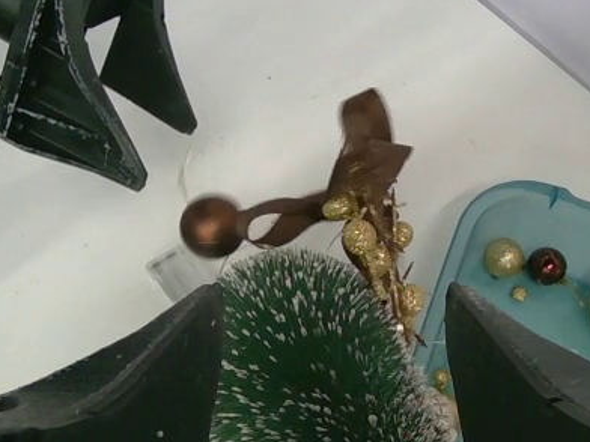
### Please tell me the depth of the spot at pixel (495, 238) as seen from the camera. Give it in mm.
550

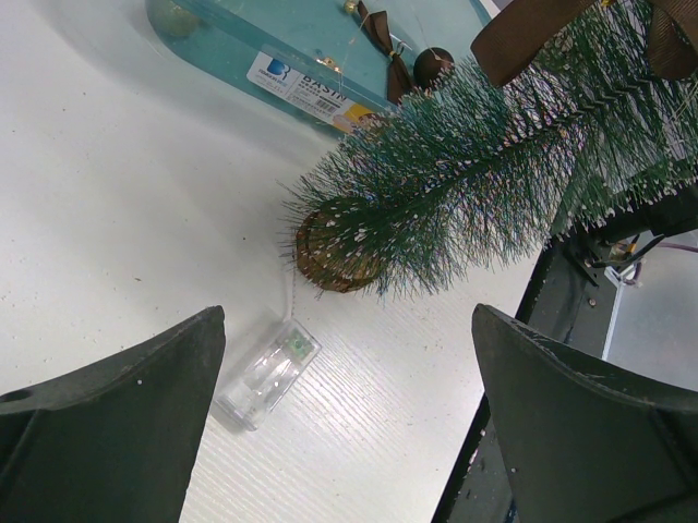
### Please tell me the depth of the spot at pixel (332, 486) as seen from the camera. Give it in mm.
301

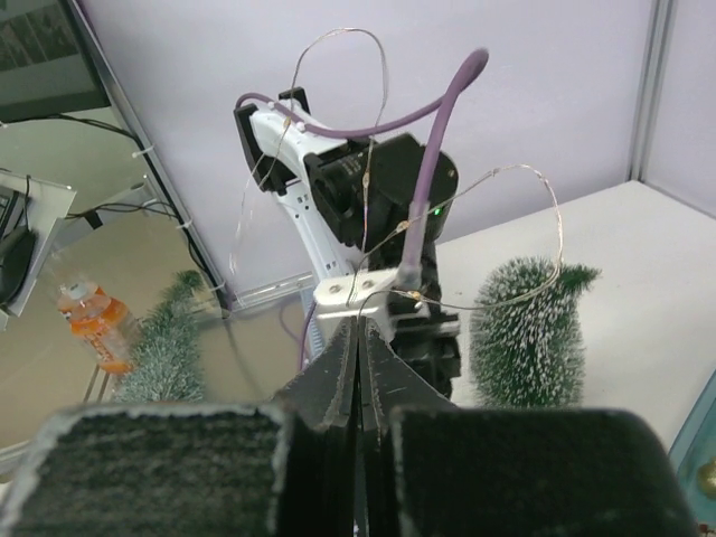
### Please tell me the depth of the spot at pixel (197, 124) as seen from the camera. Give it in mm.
797

